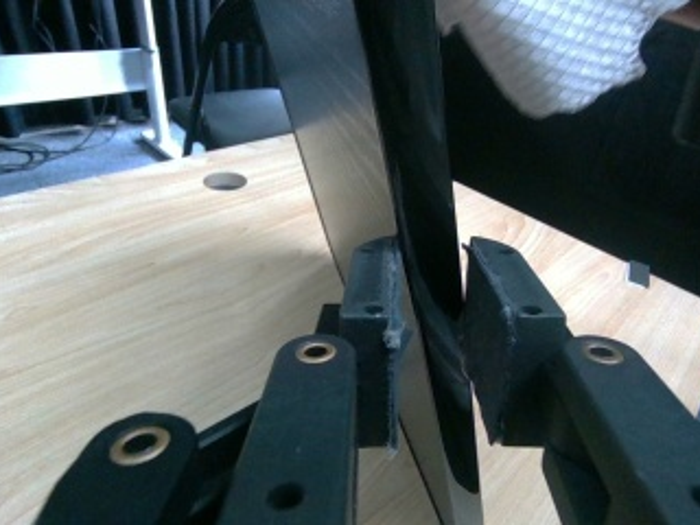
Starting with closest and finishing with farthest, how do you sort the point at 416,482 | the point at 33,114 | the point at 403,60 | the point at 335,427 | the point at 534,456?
the point at 335,427 → the point at 403,60 → the point at 416,482 → the point at 534,456 → the point at 33,114

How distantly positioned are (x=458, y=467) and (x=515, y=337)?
0.266 ft

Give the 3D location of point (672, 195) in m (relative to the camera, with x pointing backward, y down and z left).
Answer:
(-1.096, -0.163, -0.789)

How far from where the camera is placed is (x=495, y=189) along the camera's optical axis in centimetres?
144.7

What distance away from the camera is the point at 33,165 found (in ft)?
5.93

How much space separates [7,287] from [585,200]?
1.27m

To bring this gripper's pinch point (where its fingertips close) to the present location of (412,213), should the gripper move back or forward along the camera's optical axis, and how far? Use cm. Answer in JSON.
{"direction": "back", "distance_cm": 1.7}

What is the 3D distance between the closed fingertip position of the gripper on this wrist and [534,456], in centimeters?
24.6

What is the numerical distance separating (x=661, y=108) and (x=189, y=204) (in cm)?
110.0

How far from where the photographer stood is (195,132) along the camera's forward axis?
1.12 meters

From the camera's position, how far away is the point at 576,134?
1221 millimetres

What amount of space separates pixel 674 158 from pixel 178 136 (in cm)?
177.5

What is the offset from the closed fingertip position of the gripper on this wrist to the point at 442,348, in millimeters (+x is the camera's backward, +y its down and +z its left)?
(0, 13, -4)

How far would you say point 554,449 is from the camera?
73 millimetres

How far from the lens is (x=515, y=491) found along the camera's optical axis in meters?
0.28

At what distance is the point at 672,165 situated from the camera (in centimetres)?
107.8

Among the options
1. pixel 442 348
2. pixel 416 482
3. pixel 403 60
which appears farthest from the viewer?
pixel 416 482

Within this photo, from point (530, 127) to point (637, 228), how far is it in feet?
1.31

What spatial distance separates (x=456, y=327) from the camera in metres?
0.11

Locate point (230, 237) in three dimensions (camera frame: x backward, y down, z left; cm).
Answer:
(-47.7, -2.5, 11.6)

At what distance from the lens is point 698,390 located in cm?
35.8

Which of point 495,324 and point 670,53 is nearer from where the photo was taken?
point 495,324

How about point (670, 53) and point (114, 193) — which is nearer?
point (114, 193)

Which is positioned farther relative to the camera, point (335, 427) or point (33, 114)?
point (33, 114)

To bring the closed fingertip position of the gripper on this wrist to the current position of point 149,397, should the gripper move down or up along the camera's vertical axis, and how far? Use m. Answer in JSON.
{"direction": "down", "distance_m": 0.080}

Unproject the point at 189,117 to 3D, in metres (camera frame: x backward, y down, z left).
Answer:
(-1.099, -0.327, 0.359)

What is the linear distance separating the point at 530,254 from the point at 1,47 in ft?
6.64
